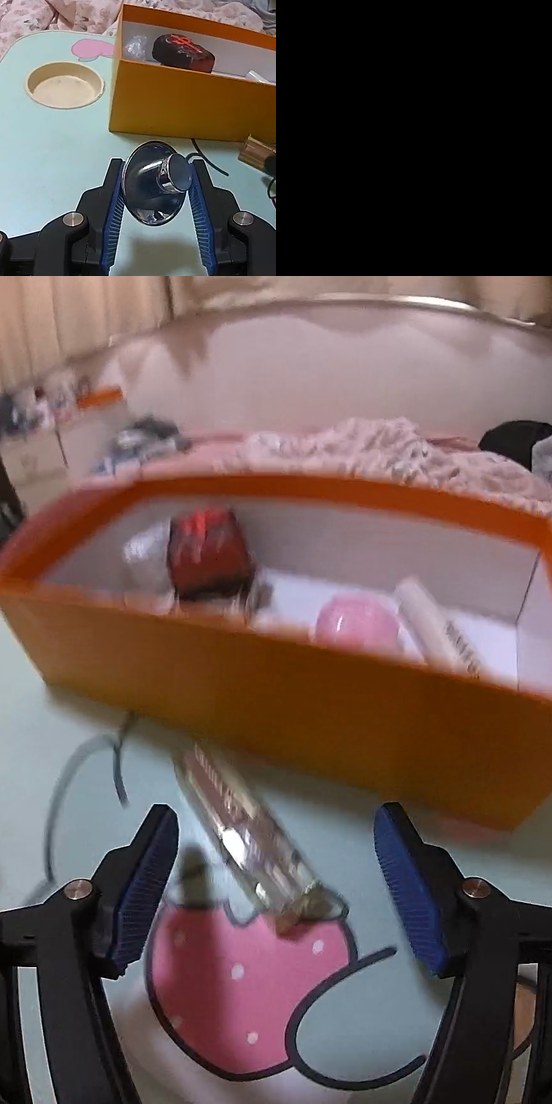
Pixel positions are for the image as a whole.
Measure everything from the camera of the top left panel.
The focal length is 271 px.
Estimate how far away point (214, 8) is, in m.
1.25
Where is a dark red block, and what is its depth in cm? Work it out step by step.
Location: (183, 52)
Endpoints: (153, 46), (215, 58)
Apparent size = sqrt((215 - 153)**2 + (58 - 46)**2) = 63 px
Actual size ~ 6.2 cm
Distance from the camera = focal length * actual size / apparent size = 271 * 6.2 / 63 = 26.7 cm
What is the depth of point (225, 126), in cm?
22.4
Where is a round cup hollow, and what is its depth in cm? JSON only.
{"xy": [64, 83], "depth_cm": 27.0}
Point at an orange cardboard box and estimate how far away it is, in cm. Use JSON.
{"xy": [217, 103], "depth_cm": 20.6}
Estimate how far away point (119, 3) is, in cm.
71.9
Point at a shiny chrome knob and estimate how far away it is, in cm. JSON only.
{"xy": [156, 184], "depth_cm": 10.4}
